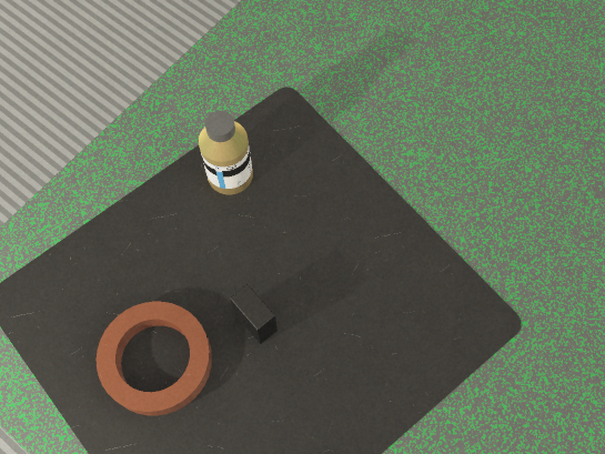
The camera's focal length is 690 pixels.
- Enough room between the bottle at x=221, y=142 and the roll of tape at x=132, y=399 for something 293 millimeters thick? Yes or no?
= no
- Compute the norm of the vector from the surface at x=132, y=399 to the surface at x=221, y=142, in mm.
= 274
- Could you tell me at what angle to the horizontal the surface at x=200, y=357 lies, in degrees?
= 0
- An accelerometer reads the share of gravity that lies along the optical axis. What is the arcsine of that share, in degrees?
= 65
